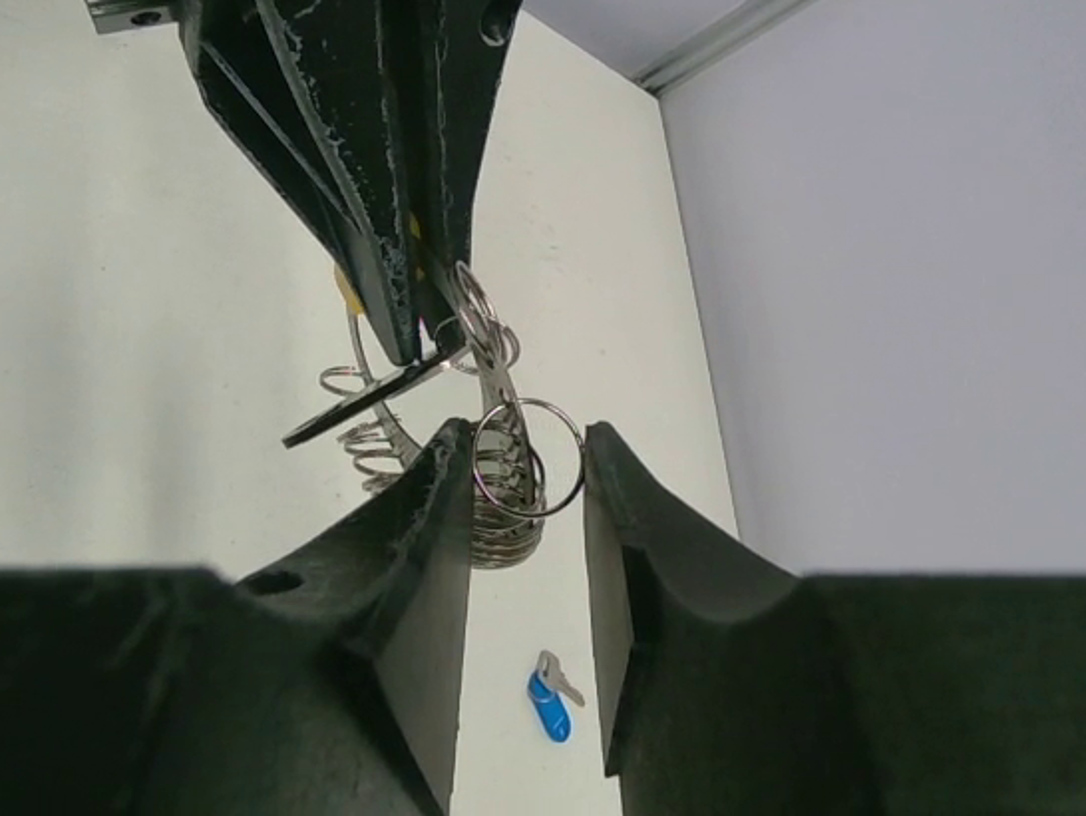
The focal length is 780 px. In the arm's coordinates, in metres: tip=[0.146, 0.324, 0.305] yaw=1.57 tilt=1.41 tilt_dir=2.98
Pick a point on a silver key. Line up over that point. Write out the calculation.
Silver key: at (549, 667)
Where the gripper would land: (498, 446)
Offset right in the image ≈ 0.307 m
Offset up in the image ≈ -0.016 m
Image right, in the arm's axes = (cos(yaw), sin(yaw)) = (cos(1.57), sin(1.57)) = (0.001, 1.000)
Image up, in the arm's axes = (-sin(yaw), cos(yaw)) = (-1.000, 0.001)
Move = offset right · image right + offset up · image up = 0.307 · (0.001, 1.000) + (-0.016) · (-1.000, 0.001) = (0.016, 0.307) m
New position = tip + move = (0.146, 0.324) + (0.016, 0.307) = (0.162, 0.631) m
Length of the move = √(0.016² + 0.307²) = 0.307 m
Already lined up (within 0.02 m)? 0.307 ≥ 0.02, so no
